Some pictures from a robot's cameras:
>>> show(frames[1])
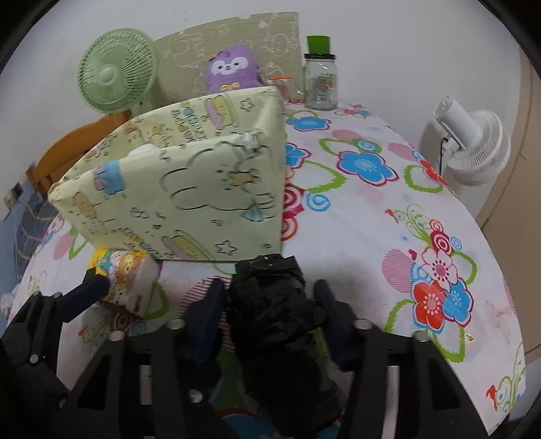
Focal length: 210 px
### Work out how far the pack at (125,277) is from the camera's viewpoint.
That's 127 millimeters.

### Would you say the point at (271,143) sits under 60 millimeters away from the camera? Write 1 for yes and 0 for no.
0

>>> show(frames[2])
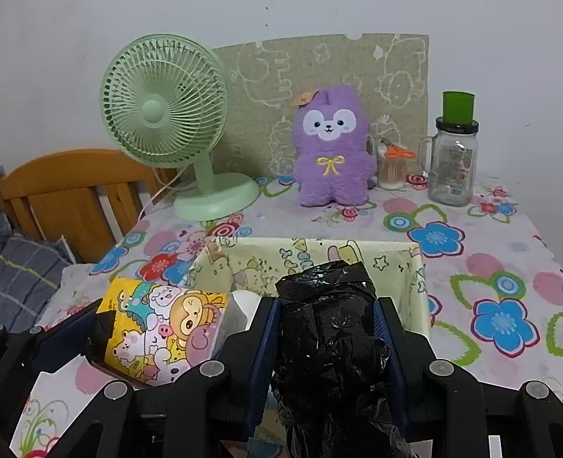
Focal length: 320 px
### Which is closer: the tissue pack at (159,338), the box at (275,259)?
The nearer one is the tissue pack.

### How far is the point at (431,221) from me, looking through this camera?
Close to 453 millimeters.

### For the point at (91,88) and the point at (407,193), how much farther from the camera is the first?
The gap is 118 millimeters.

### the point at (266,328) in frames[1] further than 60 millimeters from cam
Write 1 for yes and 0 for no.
1

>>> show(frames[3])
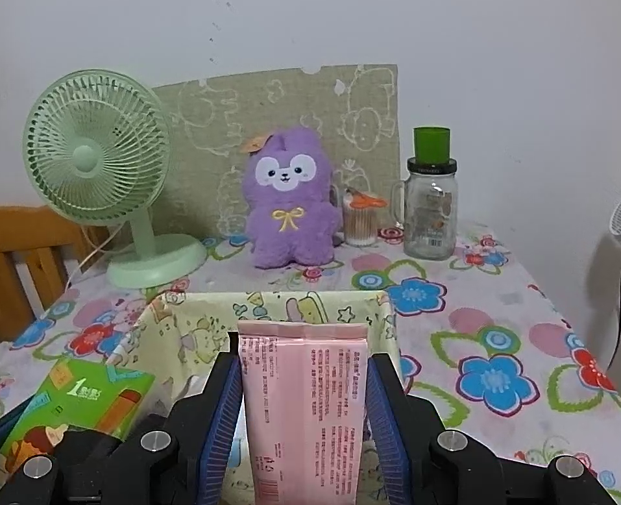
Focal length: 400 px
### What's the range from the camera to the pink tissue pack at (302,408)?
About 118 millimeters from the camera.

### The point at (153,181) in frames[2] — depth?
Around 711 millimeters.

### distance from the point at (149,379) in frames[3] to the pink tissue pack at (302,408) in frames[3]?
55 millimeters or so.

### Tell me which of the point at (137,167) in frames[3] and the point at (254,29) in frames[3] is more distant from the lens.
The point at (254,29) in frames[3], by depth.

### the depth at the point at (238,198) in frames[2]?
Approximately 578 millimeters.

